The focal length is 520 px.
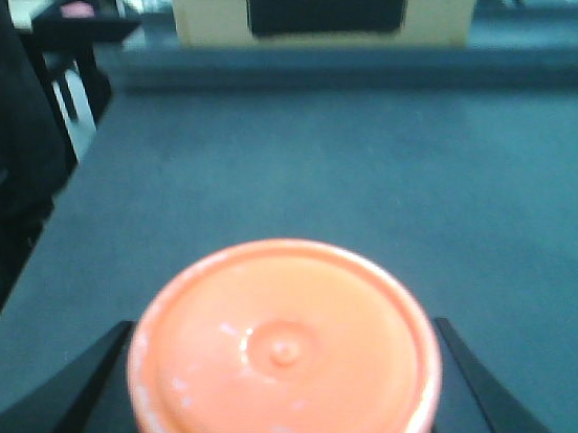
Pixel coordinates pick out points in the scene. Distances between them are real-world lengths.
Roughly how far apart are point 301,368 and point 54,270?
1.796 ft

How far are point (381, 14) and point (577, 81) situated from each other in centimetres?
36.3

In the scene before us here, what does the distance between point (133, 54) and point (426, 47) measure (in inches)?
18.08

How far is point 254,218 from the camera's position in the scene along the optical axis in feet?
2.066

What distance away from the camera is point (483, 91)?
871 mm

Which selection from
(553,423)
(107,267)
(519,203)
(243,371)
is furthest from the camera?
(519,203)

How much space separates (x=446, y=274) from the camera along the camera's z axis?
1.855 ft

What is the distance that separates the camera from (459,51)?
820mm

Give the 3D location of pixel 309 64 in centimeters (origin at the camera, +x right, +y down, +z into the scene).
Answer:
(3.2, -23.9, 81.0)

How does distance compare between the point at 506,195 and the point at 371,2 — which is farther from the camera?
the point at 371,2

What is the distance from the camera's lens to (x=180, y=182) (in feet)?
2.236

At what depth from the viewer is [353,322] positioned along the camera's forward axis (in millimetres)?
90

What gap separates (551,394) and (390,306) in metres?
0.447

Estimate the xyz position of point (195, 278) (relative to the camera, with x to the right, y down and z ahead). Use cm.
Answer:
(-1.8, 1.2, 9.7)

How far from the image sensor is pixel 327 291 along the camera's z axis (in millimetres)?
95

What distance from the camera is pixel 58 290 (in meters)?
0.542

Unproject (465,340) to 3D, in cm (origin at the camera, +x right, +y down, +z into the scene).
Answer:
(16.7, 11.8, 50.2)

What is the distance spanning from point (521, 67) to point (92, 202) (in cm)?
69.5

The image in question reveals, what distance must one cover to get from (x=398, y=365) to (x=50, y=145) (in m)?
0.999

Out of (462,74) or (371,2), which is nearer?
(371,2)

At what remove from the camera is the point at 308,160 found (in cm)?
72.1

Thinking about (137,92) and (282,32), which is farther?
(137,92)

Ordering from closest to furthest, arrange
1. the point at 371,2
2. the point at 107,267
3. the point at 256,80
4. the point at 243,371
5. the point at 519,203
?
the point at 243,371 < the point at 107,267 < the point at 519,203 < the point at 371,2 < the point at 256,80
